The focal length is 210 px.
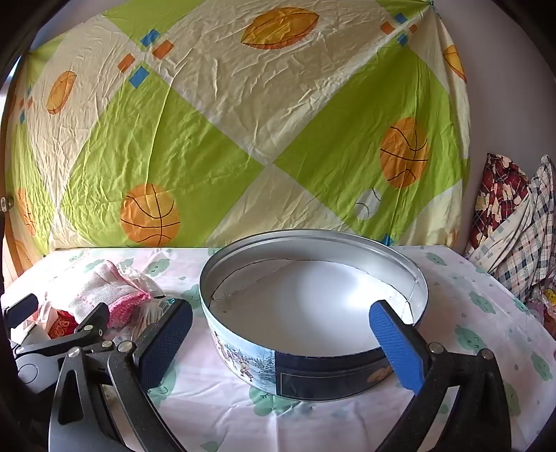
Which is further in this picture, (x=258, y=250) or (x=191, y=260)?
(x=191, y=260)

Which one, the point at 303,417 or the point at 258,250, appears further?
the point at 258,250

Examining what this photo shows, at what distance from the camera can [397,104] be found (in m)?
0.34

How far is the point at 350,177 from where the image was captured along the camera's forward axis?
0.41 metres

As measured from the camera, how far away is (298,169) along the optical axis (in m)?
0.39

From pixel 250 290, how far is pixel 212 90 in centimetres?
34.2

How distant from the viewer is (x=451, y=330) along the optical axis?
0.20m

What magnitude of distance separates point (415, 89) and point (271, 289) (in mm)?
519

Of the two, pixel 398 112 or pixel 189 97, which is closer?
pixel 189 97

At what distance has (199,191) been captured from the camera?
1.221 feet

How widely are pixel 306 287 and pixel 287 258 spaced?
83mm

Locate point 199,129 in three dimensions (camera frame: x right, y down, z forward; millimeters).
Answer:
(-140, -193, 318)

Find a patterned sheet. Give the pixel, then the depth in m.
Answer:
(243,121), 0.327 m

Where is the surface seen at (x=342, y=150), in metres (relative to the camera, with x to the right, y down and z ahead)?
(0.122, -0.177, 0.384)

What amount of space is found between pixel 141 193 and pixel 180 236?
12.4cm

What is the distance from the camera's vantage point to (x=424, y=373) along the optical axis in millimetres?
52

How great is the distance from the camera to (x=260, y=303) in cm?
27.7

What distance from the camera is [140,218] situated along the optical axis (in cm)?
37.4

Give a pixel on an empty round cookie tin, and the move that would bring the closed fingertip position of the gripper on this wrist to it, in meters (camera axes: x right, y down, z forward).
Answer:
(313, 372), offset (0.022, 0.059, 0.001)
